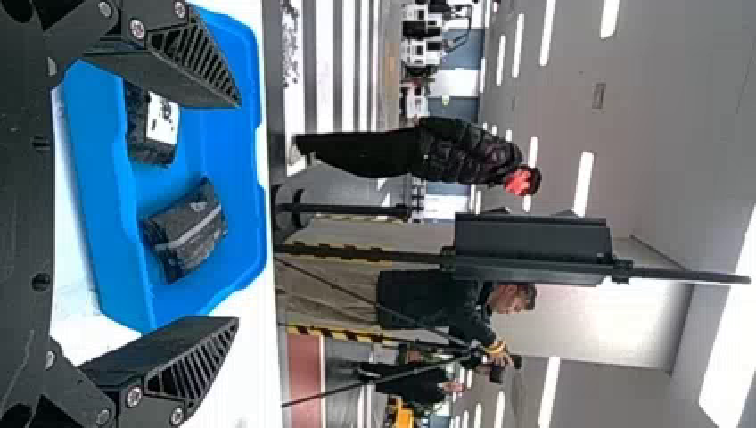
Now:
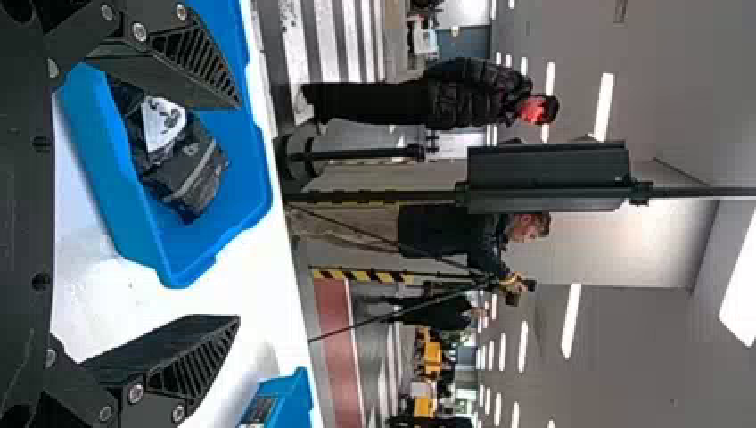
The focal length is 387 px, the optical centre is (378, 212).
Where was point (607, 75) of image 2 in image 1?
[586, 154]
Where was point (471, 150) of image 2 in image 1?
[459, 216]
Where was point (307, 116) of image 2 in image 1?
[299, 168]
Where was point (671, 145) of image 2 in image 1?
[647, 225]
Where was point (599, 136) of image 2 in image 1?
[580, 211]
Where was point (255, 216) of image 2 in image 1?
[248, 277]
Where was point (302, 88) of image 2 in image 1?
[296, 139]
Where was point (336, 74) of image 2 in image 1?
[330, 128]
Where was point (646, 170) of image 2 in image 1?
[624, 247]
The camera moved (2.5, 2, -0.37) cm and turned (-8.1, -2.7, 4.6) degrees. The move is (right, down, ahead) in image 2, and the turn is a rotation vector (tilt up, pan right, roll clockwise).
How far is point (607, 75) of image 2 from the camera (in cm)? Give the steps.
Same point in image 1: (586, 154)
Lens distortion: small
With the camera's turn undone = (586, 154) rotated by (8.1, 2.7, -4.6) degrees = (610, 75)
Parallax in x = 610 - 607 = 3 px, too small to triangulate
Depth by eye ≈ 403.1 cm
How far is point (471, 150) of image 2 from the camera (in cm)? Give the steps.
Same point in image 1: (459, 216)
Lens distortion: small
With the camera's turn undone = (459, 216) rotated by (8.1, 2.7, -4.6) degrees = (477, 153)
Parallax in x = 477 - 471 = 6 px, too small to triangulate
Depth by eye ≈ 185.0 cm
